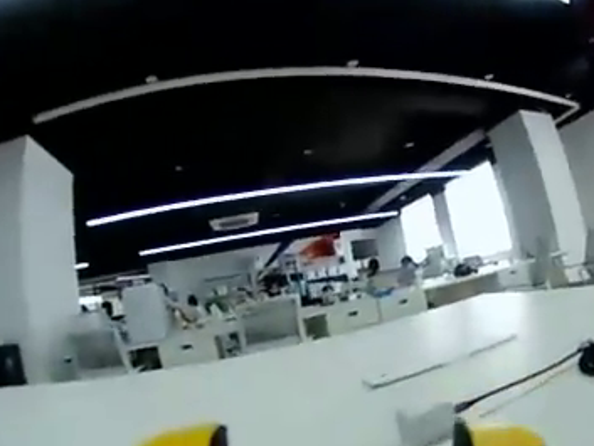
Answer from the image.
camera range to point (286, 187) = 5.19 m
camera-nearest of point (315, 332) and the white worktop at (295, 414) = the white worktop at (295, 414)
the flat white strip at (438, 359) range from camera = 0.52 m
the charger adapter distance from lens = 0.26 m
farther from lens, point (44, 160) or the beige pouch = not in view
